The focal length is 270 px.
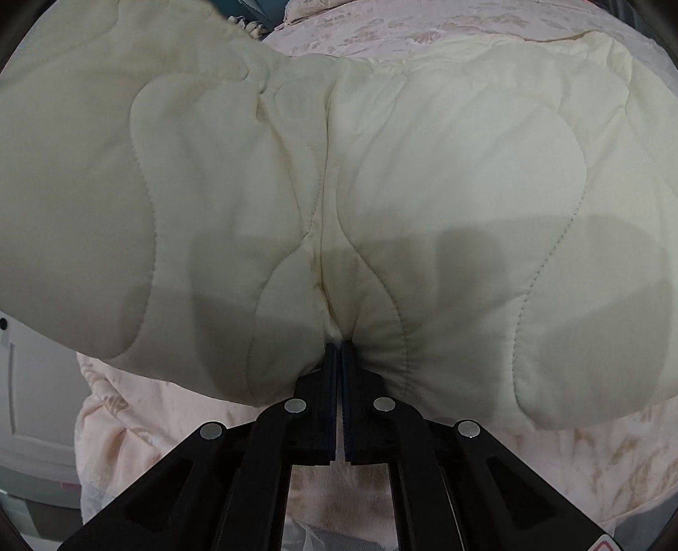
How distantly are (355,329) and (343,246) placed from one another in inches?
1.41

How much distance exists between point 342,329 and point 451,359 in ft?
0.156

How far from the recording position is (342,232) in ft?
0.388

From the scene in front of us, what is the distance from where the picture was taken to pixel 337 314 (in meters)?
0.116

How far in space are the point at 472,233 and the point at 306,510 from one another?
16.6 cm

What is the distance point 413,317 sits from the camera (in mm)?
101

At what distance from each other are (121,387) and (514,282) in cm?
36.2

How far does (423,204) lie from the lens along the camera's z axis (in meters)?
0.105

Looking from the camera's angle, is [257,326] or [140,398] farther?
[140,398]

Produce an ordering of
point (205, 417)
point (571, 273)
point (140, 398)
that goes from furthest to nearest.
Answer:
point (140, 398)
point (205, 417)
point (571, 273)

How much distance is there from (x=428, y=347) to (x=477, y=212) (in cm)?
5.6

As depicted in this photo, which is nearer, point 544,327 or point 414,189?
point 544,327

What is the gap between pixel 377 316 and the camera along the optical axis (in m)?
0.108

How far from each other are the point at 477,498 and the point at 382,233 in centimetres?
9.9

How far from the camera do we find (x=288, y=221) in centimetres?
11.0

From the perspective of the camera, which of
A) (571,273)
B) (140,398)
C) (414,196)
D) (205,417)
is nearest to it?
(571,273)

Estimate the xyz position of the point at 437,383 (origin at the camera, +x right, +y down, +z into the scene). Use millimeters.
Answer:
(38, 42, 94)

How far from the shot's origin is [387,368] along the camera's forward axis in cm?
10.5

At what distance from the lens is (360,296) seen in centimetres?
11.2

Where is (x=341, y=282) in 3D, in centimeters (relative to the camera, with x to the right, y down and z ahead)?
(0.1, 0.3, 11.5)

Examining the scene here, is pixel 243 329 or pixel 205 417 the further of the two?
pixel 205 417

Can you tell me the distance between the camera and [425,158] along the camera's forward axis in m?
0.109

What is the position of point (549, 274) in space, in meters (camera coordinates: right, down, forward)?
(0.080, -0.001, 0.080)
